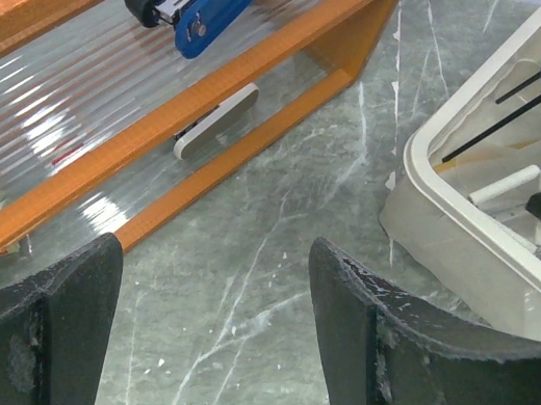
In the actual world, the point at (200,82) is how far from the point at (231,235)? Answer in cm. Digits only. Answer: 17.0
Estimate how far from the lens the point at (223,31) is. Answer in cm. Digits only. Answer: 32.3
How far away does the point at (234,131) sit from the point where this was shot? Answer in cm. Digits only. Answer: 46.0
